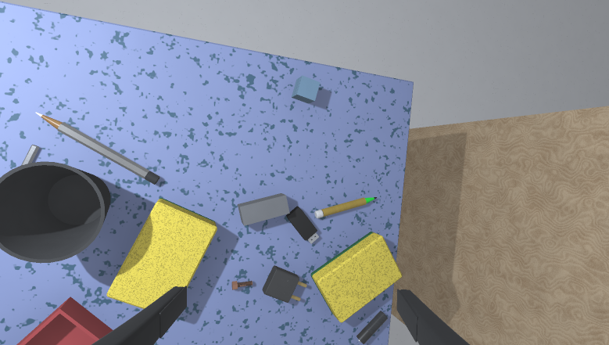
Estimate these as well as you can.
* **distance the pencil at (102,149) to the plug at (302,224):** 0.24 metres.
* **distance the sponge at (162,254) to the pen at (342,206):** 0.22 metres.
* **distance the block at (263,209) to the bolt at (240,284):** 0.10 metres.
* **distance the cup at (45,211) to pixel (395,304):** 1.00 metres.
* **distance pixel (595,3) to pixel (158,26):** 2.16 metres.
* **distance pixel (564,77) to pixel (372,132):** 1.82 metres.
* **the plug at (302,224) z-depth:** 0.43 metres.
